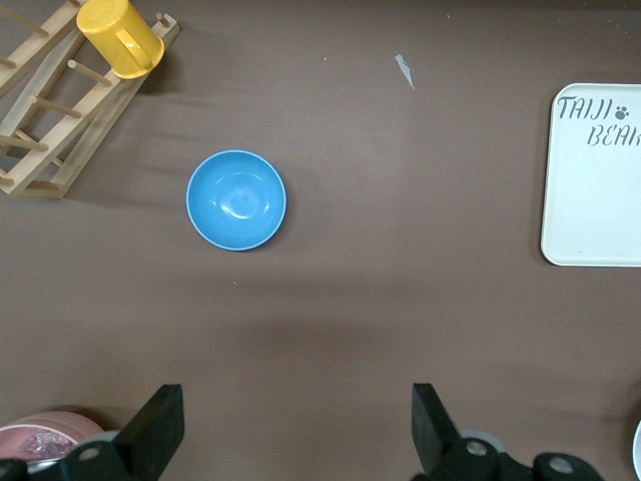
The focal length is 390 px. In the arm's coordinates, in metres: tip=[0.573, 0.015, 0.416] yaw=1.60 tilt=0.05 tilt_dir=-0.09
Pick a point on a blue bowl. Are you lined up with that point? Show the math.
Blue bowl: pixel (237, 198)
Where the gripper would land: (318, 247)
Error right in the image ~ -0.115 m
Error up in the image ~ 0.075 m
Image right, in the arm's axes = (cos(yaw), sin(yaw)) = (cos(1.60), sin(1.60)) = (-0.029, 1.000)
Image up, in the arm's axes = (-sin(yaw), cos(yaw)) = (-1.000, -0.029)
Move = error right * image right + error up * image up = -0.115 * (-0.029, 1.000) + 0.075 * (-1.000, -0.029) = (-0.072, -0.117) m
New position = tip + move = (0.573, 0.015) + (-0.072, -0.117) = (0.501, -0.102) m
Distance to move = sqrt((-0.072)**2 + (-0.117)**2) = 0.137 m
Lined up (within 0.02 m)? 0.137 >= 0.02, so no
